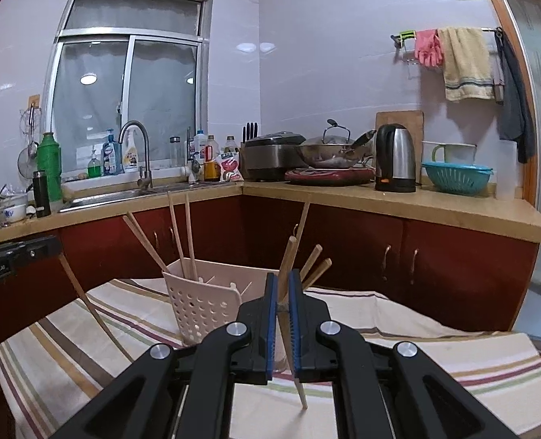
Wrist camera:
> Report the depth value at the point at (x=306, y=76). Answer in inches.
The point at (x=306, y=76) lies at roughly 54.0 in from the camera.
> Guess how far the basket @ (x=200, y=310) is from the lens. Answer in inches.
The distance between the lens and the basket @ (x=200, y=310) is 12.5 in.
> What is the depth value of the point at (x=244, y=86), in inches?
The z-distance from the camera to the point at (x=244, y=86) is 64.4 in.
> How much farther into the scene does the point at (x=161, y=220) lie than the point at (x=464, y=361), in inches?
How much farther the point at (x=161, y=220) is than the point at (x=464, y=361) from the camera: 24.1 in.
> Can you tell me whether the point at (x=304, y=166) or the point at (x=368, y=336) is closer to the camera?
In this photo, of the point at (x=304, y=166) and the point at (x=368, y=336), the one closer to the camera is the point at (x=368, y=336).
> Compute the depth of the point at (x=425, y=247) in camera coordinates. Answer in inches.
From the viewpoint of this photo, the point at (x=425, y=247) is 20.9 in away.
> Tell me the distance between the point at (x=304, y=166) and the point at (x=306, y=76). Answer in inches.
The distance of the point at (x=304, y=166) from the point at (x=306, y=76) is about 26.5 in.
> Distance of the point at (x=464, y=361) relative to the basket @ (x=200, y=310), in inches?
A string stretched from the basket @ (x=200, y=310) to the point at (x=464, y=361) would measure 16.5 in.
